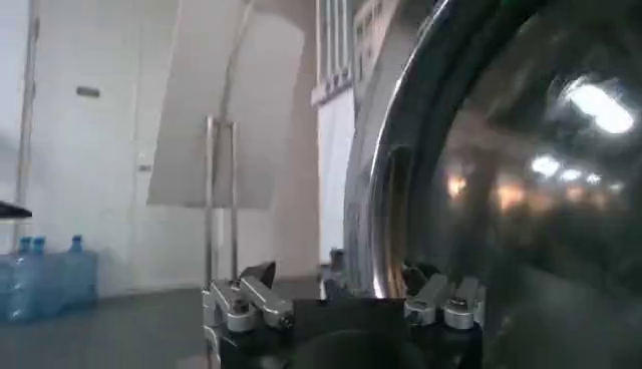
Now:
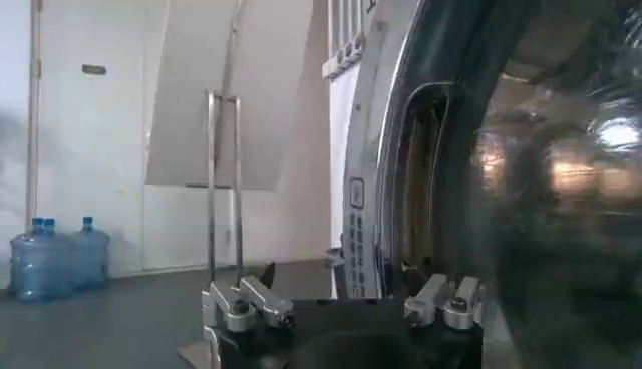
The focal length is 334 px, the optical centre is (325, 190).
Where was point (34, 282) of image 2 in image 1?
[21, 302]
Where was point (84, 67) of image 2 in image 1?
[79, 89]
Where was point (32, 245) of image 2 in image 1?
[20, 265]
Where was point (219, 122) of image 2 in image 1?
[216, 145]
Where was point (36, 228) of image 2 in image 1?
[24, 247]
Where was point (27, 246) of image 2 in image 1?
[15, 266]
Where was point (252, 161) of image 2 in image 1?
[246, 182]
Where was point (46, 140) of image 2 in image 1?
[37, 160]
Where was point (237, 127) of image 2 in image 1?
[233, 150]
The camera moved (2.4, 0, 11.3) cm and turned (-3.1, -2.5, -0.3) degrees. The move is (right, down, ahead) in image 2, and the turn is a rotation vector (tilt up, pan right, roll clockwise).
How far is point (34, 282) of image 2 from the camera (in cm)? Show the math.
In image 1: (21, 302)
Lens distortion: small
With the camera's turn undone = (21, 302) rotated by (3.1, 2.5, 0.3) degrees = (51, 277)
Parallax in x = 51 − 34 = 17 px
Pixels from centre = 51 − 325 = -274 px
Depth = (focal length × move right − pixels from centre × move ahead) / parallax = (334 × 2.4 − (-274) × 11.3) / 17 = (801.6 − (-3096.2)) / 17 = 3897.8 / 17 = 229.3 cm
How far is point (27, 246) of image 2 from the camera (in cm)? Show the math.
In image 1: (15, 266)
Lens distortion: small
With the camera's turn undone = (15, 266) rotated by (3.1, 2.5, 0.3) degrees = (44, 243)
Parallax in x = 44 − 27 = 17 px
Pixels from centre = 44 − 325 = -281 px
Depth = (focal length × move right − pixels from centre × move ahead) / parallax = (334 × 2.4 − (-281) × 11.3) / 17 = (801.6 − (-3175.3)) / 17 = 3976.9 / 17 = 233.9 cm
